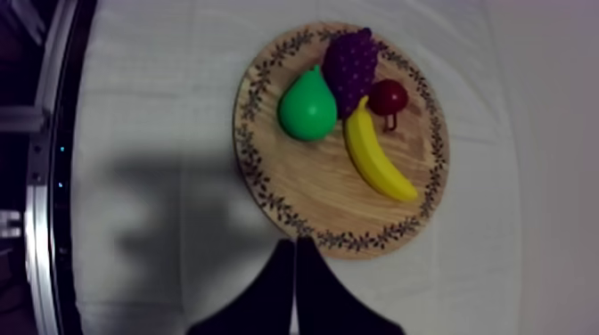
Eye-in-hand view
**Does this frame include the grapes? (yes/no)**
Yes.

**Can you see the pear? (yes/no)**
Yes.

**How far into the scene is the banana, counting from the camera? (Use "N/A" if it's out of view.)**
0.397 m.

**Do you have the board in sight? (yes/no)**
Yes.

